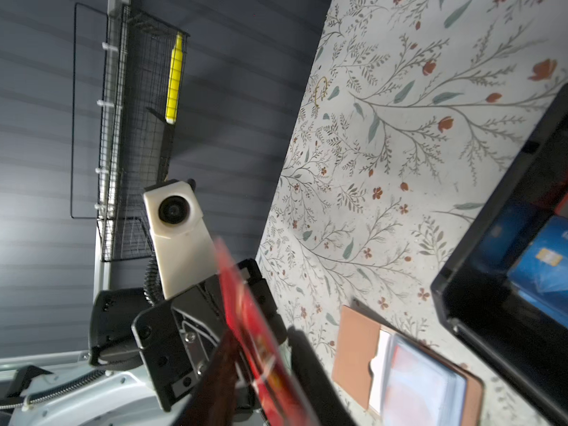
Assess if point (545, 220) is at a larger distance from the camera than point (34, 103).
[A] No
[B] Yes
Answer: [A]
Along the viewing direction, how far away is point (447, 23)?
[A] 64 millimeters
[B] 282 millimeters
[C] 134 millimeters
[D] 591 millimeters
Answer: [B]
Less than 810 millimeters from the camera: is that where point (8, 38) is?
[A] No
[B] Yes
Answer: [B]
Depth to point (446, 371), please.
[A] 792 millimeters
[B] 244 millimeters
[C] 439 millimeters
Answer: [B]
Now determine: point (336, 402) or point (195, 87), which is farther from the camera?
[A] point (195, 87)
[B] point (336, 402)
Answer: [A]
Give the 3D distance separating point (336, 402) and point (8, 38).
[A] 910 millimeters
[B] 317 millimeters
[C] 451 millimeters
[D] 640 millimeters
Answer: [D]
